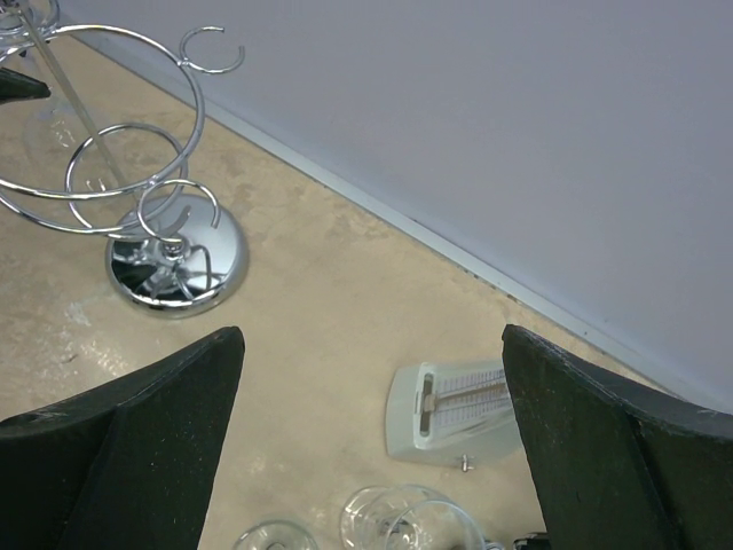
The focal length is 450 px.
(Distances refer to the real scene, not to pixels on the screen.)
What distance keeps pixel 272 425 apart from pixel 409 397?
0.142 meters

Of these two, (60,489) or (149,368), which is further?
(149,368)

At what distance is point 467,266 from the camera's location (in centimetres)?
56.4

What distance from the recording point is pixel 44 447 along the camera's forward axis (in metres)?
0.064

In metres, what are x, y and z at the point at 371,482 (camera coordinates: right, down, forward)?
(-0.004, 0.200, 0.446)

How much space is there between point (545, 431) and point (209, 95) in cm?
62.6

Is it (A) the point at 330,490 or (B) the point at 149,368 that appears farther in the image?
(A) the point at 330,490

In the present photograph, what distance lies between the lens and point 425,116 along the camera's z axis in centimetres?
45.7

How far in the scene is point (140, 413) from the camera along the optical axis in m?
0.089

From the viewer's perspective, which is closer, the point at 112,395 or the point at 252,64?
the point at 112,395

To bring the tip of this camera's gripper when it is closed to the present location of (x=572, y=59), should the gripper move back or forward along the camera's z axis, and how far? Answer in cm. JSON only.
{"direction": "forward", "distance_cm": 19.3}

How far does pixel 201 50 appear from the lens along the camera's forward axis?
549mm

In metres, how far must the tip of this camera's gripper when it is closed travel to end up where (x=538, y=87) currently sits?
0.318

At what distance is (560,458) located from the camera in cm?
10.0

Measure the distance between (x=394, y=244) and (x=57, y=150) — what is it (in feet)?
1.363

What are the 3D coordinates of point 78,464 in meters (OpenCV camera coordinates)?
(-0.048, 0.029, 0.071)

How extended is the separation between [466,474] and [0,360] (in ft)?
1.558

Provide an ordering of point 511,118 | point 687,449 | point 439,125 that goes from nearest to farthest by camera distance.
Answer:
point 687,449 < point 511,118 < point 439,125

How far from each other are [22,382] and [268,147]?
371 mm

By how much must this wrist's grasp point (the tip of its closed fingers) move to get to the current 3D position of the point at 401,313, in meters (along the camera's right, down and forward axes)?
(0.031, 0.019, 0.373)

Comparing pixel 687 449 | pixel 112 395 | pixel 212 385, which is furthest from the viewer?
pixel 212 385

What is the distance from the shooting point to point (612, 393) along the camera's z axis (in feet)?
0.282

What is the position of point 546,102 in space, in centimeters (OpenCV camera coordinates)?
(14.6, -15.2, 38.0)

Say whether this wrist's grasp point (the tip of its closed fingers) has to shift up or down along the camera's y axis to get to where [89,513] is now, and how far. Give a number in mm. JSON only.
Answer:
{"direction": "down", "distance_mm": 21}

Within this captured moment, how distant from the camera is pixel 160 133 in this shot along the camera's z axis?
52.9cm

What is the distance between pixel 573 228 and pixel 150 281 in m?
0.446

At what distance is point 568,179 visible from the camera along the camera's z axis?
1.411 ft
